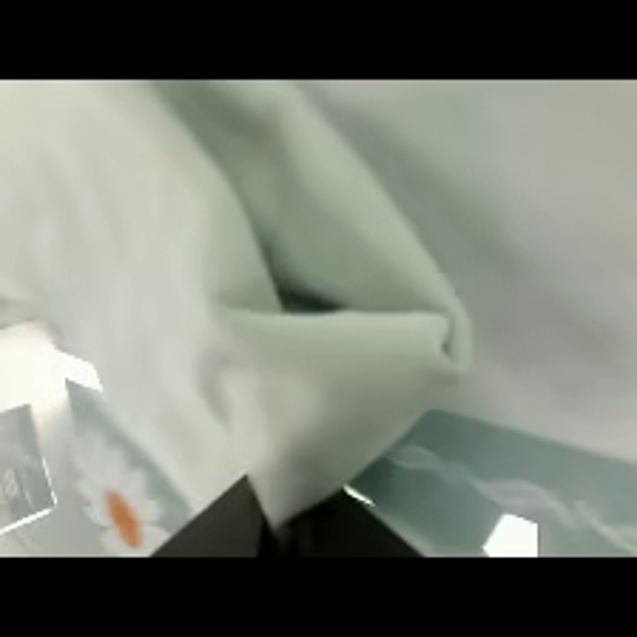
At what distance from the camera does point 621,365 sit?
0.471 feet

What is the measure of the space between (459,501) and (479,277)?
0.210 feet

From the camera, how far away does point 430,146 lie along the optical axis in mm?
162

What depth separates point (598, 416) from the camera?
0.151 m

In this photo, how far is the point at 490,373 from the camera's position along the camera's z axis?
0.537ft

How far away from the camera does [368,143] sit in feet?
0.555

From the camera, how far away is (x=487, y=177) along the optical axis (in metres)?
0.153

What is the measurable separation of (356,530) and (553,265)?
0.244 ft

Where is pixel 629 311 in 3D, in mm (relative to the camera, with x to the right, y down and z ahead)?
(75, -9, 139)

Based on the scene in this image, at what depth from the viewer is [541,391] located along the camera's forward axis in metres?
0.157

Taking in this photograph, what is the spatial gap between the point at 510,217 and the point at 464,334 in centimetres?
3.0

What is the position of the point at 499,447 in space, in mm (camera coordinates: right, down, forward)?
(57, 24, 166)

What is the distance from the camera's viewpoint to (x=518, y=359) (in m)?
0.162

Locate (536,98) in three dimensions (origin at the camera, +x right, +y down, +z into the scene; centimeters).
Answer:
(5.5, -5.5, 13.9)

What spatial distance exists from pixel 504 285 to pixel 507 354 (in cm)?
1.7

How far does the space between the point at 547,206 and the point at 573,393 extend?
1.74 inches

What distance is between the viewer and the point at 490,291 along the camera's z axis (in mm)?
162

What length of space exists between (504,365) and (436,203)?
0.146ft
